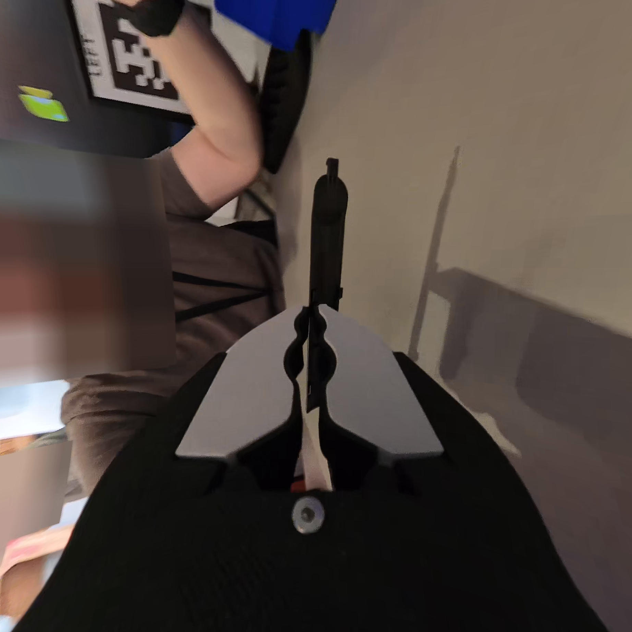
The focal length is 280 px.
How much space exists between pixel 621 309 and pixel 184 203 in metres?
0.502

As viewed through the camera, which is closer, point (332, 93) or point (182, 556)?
point (182, 556)

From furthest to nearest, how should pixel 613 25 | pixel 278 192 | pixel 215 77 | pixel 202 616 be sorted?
pixel 278 192 > pixel 215 77 > pixel 613 25 > pixel 202 616

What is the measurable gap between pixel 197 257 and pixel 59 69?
1.510 m

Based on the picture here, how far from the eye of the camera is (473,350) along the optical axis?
144mm

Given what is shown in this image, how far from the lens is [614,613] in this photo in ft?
0.323

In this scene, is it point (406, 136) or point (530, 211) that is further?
point (406, 136)

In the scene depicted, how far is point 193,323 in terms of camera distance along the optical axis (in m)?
0.422

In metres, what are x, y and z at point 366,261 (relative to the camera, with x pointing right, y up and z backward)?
(0.040, 0.045, -0.227)

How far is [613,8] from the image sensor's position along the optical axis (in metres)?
0.095

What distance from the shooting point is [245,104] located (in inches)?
13.64

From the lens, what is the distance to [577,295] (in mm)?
105

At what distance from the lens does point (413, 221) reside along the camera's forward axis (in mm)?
179

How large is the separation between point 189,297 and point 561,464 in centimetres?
44.2

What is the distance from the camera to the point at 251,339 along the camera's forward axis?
0.334 feet

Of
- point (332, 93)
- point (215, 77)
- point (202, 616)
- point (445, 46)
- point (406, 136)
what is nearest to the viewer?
point (202, 616)

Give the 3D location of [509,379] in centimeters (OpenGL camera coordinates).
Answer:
(8.9, -2.9, -12.9)

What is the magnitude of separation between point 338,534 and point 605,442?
0.112 metres

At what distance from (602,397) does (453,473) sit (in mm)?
82

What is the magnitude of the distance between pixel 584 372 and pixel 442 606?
0.347 ft

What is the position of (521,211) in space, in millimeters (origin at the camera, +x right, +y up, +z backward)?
(88, 45, -122)

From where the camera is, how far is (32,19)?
1023mm

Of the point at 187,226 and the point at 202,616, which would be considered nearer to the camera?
the point at 202,616
